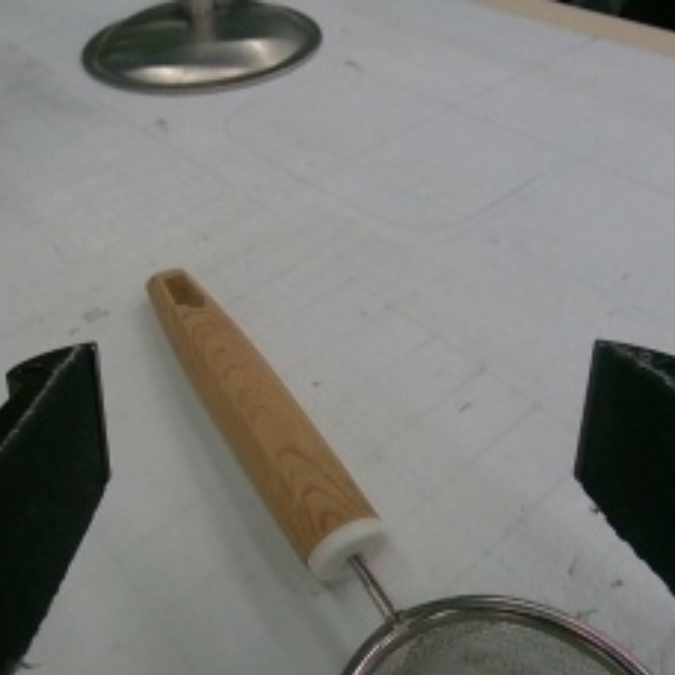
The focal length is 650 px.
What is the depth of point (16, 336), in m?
0.222
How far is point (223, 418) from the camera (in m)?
0.173
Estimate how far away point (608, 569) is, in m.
0.151
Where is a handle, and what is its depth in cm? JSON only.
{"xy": [256, 412], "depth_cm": 16.5}
